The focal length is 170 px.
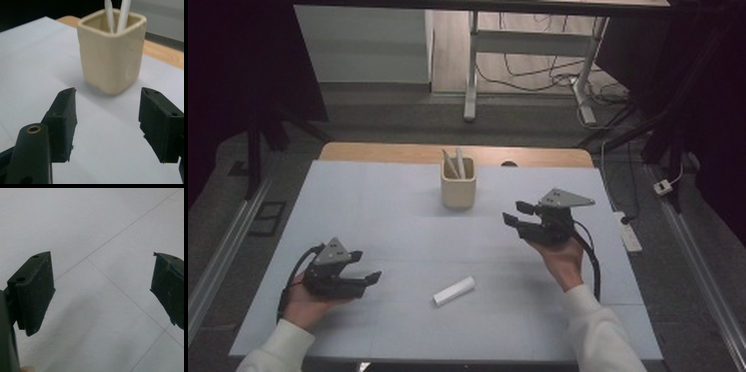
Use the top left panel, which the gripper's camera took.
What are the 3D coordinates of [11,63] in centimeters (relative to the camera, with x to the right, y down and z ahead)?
(-18.1, -6.3, 37.3)

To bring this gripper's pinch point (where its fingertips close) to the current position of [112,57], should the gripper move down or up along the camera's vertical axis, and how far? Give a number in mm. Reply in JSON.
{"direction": "up", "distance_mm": 52}

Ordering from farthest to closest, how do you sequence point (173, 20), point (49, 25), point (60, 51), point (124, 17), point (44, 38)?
point (173, 20) > point (49, 25) > point (44, 38) > point (60, 51) > point (124, 17)

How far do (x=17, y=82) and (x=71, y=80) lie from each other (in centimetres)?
10.5

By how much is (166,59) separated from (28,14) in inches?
35.51

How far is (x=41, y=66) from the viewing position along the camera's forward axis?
1.173ft

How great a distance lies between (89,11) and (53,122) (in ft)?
5.060

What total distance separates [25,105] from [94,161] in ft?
0.489

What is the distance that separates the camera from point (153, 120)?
0.083 m

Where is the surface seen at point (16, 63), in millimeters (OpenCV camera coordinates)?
(-168, -62, 371)

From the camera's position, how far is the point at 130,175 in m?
0.184

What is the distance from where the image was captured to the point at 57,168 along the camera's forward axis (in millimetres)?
194

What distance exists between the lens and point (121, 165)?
0.631ft

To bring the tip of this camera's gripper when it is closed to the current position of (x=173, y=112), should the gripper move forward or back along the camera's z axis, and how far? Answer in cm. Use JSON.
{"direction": "back", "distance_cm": 4.0}

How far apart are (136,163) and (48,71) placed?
0.795 ft

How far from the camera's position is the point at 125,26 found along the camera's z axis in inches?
9.67

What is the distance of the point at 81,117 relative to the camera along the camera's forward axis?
0.248 meters

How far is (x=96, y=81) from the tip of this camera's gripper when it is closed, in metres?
0.160

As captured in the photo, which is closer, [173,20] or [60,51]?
[60,51]

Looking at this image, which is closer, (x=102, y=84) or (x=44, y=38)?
(x=102, y=84)

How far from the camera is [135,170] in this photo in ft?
0.613

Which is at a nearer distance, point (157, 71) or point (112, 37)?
point (112, 37)

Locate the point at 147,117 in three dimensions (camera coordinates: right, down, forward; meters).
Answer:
(0.030, 0.013, 0.089)

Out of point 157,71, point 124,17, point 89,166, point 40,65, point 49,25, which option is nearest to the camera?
point 89,166

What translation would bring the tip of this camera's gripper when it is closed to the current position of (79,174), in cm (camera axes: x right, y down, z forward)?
(-2.4, 8.7, 7.6)

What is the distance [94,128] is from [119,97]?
0.071 meters

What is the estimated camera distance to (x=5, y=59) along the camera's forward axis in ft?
1.276
